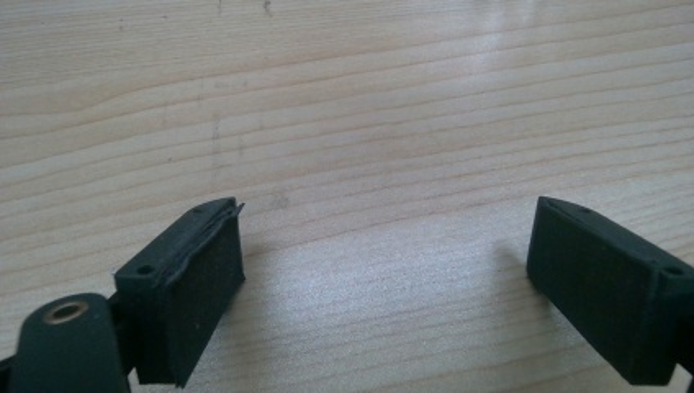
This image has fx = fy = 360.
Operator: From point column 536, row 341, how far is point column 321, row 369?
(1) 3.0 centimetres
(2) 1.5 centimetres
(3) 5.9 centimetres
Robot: (3) 5.9 centimetres
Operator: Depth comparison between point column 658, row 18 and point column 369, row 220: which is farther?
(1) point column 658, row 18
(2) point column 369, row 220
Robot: (1) point column 658, row 18
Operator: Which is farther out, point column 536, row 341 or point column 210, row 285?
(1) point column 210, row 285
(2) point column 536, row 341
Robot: (2) point column 536, row 341
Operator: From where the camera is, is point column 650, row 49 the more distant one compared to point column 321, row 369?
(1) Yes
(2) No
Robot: (1) Yes
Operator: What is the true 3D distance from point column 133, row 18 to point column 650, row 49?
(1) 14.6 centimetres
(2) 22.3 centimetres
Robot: (2) 22.3 centimetres
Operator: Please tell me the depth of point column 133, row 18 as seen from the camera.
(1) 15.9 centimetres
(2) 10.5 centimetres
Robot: (1) 15.9 centimetres
